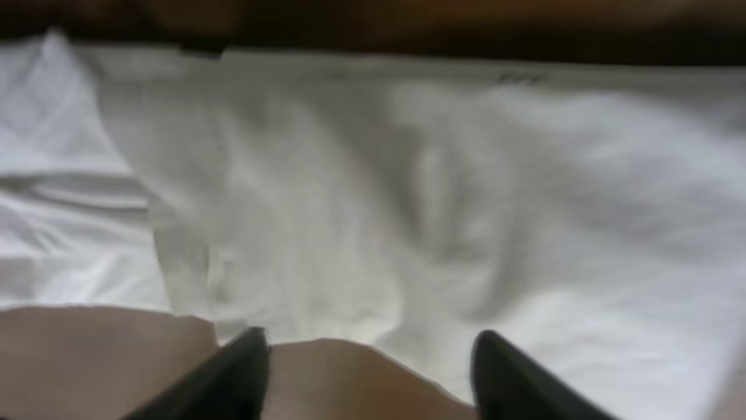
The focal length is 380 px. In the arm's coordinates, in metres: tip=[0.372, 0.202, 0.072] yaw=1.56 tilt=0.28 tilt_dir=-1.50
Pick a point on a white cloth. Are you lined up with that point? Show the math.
White cloth: at (408, 203)
Spot straight below the gripper: (417, 219)
Gap right in the image: about -0.004 m
Gap up in the image: about 0.007 m
Image right, in the arm's axes = (cos(yaw), sin(yaw)) = (cos(1.56), sin(1.56)) = (0.011, 1.000)
Image up, in the arm's axes = (-sin(yaw), cos(yaw)) = (-1.000, 0.011)
Move = gap right * image right + gap up * image up = -0.004 * (0.011, 1.000) + 0.007 * (-1.000, 0.011) = (-0.007, -0.004) m
New position = tip + move = (0.372, 0.202) + (-0.007, -0.004) = (0.365, 0.198) m
Distance to move = sqrt((-0.007)^2 + (-0.004)^2) = 0.008 m
Lined up (within 0.02 m)? 0.008 < 0.02, so yes
